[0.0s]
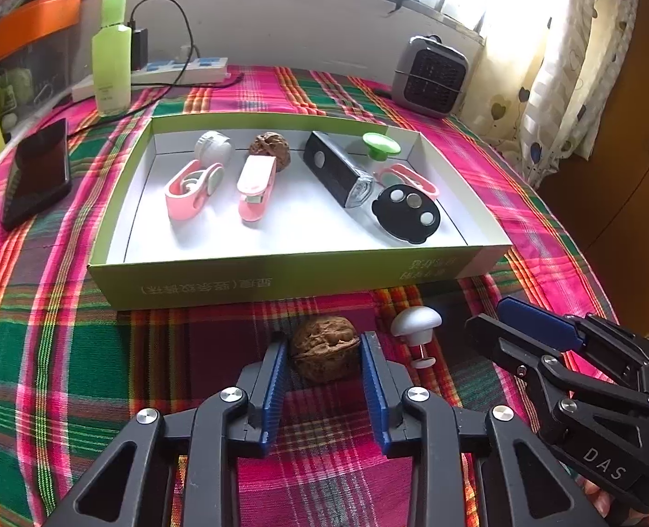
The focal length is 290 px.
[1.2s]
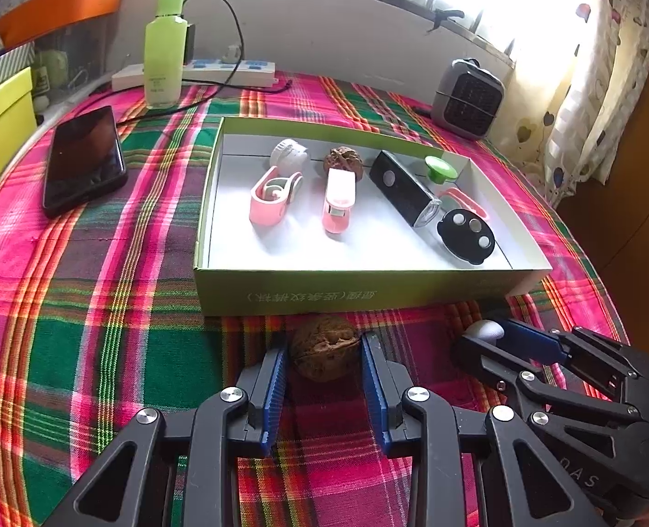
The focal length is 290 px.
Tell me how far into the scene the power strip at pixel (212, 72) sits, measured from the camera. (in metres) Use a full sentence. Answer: The distance between the camera and the power strip at pixel (212, 72) comes out to 0.309 meters.
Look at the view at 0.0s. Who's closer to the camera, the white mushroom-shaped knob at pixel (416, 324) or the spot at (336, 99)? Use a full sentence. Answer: From the camera's viewpoint, the closer of the white mushroom-shaped knob at pixel (416, 324) and the spot at (336, 99) is the white mushroom-shaped knob at pixel (416, 324).
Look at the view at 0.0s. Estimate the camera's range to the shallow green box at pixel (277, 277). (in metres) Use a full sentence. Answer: The range from the camera to the shallow green box at pixel (277, 277) is 0.124 meters.
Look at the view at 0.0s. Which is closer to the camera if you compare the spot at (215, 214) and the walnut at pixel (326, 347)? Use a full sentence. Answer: The nearer to the camera, of the spot at (215, 214) and the walnut at pixel (326, 347), is the walnut at pixel (326, 347).
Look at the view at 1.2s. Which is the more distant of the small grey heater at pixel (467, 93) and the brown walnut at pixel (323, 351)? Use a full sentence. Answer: Of the small grey heater at pixel (467, 93) and the brown walnut at pixel (323, 351), the one with the larger depth is the small grey heater.
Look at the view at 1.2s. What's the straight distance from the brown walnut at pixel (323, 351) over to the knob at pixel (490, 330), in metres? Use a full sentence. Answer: distance from the brown walnut at pixel (323, 351) to the knob at pixel (490, 330) is roughly 0.095 meters
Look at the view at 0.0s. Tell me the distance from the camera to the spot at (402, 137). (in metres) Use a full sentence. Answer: The camera sees the spot at (402, 137) at a depth of 0.246 meters.
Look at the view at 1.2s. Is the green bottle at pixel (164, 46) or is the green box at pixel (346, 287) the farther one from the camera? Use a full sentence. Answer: Comparing how far the green bottle at pixel (164, 46) and the green box at pixel (346, 287) are from the camera, the farther is the green bottle.
